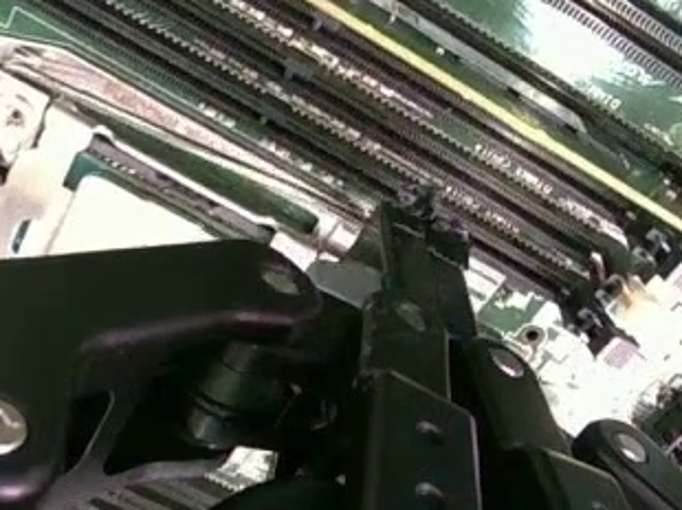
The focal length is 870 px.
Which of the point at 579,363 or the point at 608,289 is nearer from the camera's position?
the point at 608,289

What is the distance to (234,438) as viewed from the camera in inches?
4.27

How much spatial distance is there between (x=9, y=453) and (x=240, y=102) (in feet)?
0.347

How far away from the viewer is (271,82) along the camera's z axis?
163mm

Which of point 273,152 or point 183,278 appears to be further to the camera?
point 273,152

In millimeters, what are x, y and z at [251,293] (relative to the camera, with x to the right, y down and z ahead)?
(-11, 5, 106)

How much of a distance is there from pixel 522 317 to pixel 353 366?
8.1 cm

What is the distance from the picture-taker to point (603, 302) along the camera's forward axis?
16.6 centimetres

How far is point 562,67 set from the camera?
0.161 meters

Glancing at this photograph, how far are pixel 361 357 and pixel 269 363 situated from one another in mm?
11

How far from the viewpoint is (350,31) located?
0.158 meters

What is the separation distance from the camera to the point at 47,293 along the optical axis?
0.290 feet

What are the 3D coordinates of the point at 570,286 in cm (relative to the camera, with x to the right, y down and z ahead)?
(4.6, 0.7, 17.5)

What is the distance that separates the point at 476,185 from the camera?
6.66 inches

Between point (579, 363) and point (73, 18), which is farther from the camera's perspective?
point (579, 363)

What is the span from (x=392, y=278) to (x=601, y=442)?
0.126 feet

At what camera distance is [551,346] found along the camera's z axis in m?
0.189
